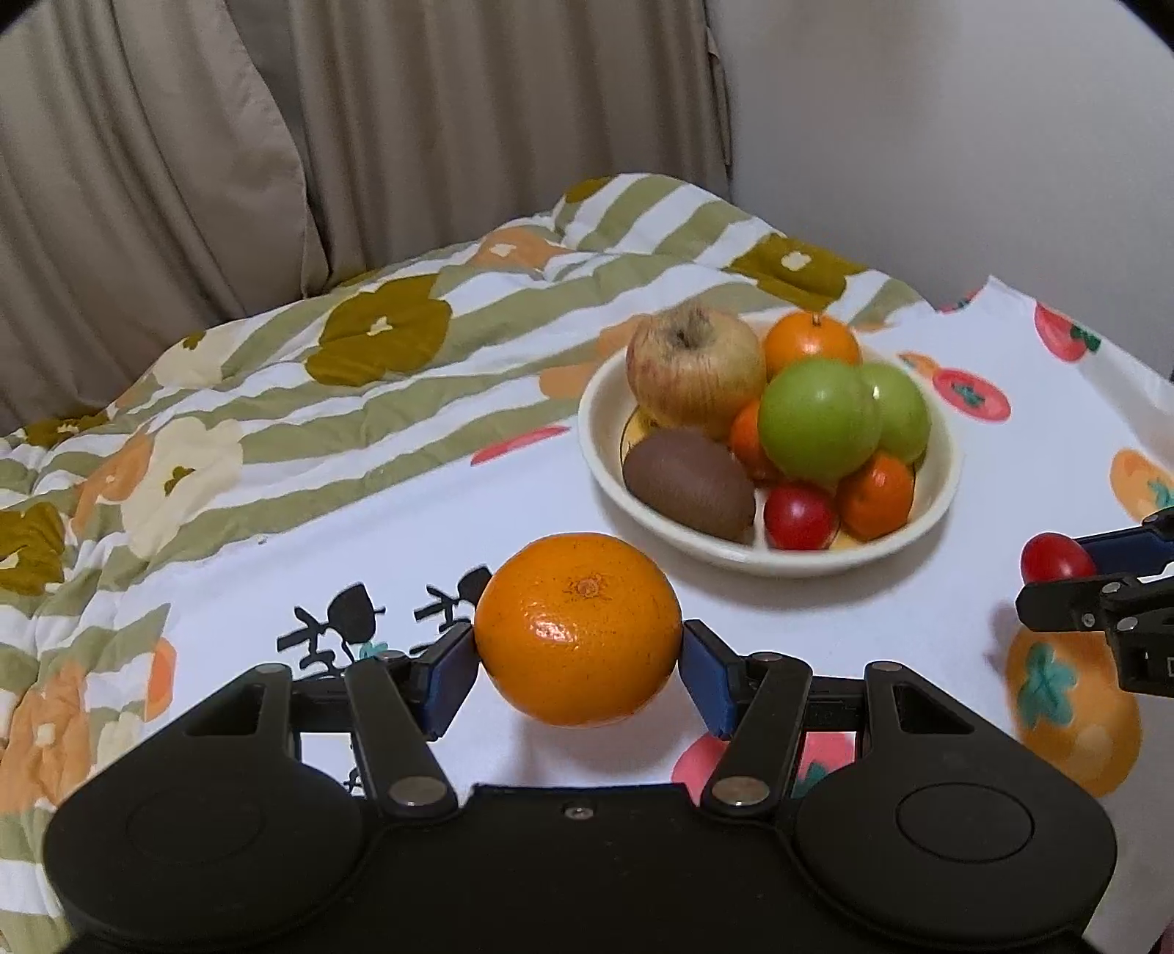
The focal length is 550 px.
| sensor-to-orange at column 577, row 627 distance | 13 cm. |
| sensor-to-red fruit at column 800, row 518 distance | 22 cm. |
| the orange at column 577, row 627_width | 5 cm. |
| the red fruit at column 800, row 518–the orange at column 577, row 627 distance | 13 cm. |
